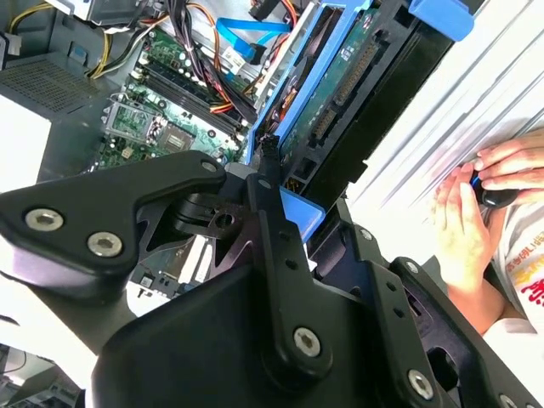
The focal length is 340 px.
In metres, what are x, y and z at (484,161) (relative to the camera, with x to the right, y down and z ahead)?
(0.285, -0.055, 0.445)

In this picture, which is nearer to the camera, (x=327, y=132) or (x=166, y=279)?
(x=327, y=132)

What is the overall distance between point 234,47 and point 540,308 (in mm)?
704

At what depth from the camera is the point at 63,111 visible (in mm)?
345

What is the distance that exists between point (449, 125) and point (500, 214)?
5.77 inches

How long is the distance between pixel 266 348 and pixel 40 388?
2619 mm

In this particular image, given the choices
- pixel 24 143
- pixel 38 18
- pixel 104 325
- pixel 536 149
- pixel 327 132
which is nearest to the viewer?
pixel 104 325

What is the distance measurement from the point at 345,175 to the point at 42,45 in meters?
0.462

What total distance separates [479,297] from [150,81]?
0.616 meters

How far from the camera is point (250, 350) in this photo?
0.064 meters

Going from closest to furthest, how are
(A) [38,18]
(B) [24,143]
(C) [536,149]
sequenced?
(B) [24,143]
(A) [38,18]
(C) [536,149]

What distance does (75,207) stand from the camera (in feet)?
0.224

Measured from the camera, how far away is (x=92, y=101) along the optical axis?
1.278 ft

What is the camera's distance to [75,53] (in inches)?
17.00

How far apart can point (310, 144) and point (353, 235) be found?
0.121 ft

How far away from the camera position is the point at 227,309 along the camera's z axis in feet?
0.228

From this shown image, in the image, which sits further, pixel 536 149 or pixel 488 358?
pixel 536 149

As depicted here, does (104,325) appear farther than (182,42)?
No

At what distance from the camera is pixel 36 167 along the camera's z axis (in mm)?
353

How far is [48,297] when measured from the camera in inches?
2.39

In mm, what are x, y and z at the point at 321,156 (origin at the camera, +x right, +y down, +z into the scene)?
(19, -17, 126)

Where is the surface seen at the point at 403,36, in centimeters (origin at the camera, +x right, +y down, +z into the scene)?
(4.0, -5.0, 10.1)

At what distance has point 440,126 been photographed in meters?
0.454
